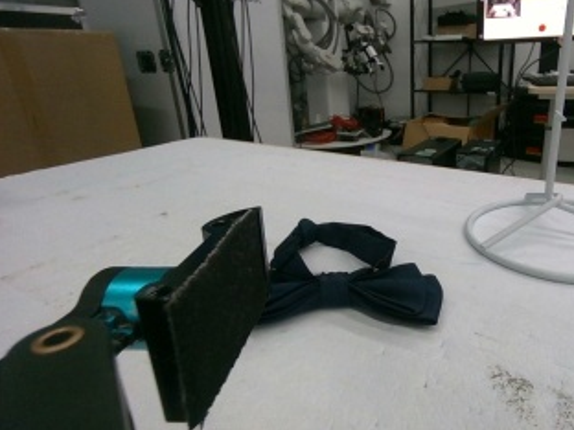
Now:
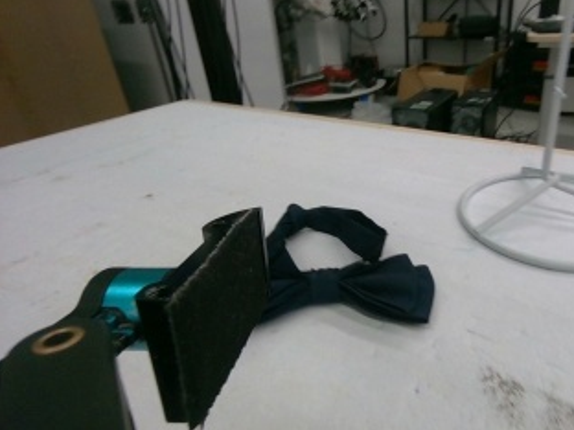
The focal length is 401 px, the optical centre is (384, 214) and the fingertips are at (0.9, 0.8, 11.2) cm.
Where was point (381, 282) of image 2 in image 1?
[390, 285]
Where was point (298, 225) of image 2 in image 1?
[309, 239]
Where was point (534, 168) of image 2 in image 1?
[537, 193]
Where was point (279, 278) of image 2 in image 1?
[289, 280]
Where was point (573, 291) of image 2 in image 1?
out of view
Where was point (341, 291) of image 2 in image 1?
[350, 293]
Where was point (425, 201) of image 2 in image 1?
[433, 222]
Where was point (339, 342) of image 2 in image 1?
[348, 342]
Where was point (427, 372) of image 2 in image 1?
[436, 369]
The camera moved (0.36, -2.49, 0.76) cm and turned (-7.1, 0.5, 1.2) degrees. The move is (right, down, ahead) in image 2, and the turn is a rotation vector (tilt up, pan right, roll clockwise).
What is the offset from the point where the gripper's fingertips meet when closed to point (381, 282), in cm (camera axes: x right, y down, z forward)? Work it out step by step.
Match in image 1: (390, 285)
Lens distortion: small
Without the rotation = (390, 285) rotated by (7.1, -0.5, -1.2) degrees = (387, 234)
Parallax in y = 234 - 282 = -48 px
Pixels from centre = 234 - 214 = 20 px
Depth = (focal length · move down - pixels from centre · move ahead) / parallax = (401 · (-2.49) - 20 · 0.76) / (-48) = (-998.49 - 15.2) / (-48) = -1013.69 / (-48) = 21.1 cm
Right of the camera = (x - centre x) · depth / focal length = (381 - 384) · 21.1 / 401 = -0.2 cm
Down from the camera = (y - centre y) · depth / focal length = (282 - 214) · 21.1 / 401 = 3.6 cm
From the fingertips = (right, down, depth) - fingertips = (-0.2, 3.6, 21.1) - (0.9, 0.8, 11.2) = (-1.1, 2.8, 9.9) cm
Between the fingers? no
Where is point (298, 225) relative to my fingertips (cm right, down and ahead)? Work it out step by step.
Match in image 1: (309, 239)
Lens distortion: small
Without the rotation = (309, 239) rotated by (7.1, -0.5, -1.2) degrees = (305, 191)
Parallax in y = 191 - 225 = -34 px
Pixels from centre = 191 - 214 = -23 px
Depth = (focal length · move down - pixels from centre · move ahead) / parallax = (401 · (-2.49) - (-23) · 0.76) / (-34) = (-998.49 - (-17.48)) / (-34) = -981.01 / (-34) = 28.9 cm
Right of the camera = (x - centre x) · depth / focal length = (298 - 384) · 28.9 / 401 = -6.2 cm
Down from the camera = (y - centre y) · depth / focal length = (225 - 214) · 28.9 / 401 = 0.8 cm
From the fingertips = (right, down, depth) - fingertips = (-6.2, 0.8, 28.9) - (0.9, 0.8, 11.2) = (-7.1, 0.0, 17.7) cm
Between the fingers? no
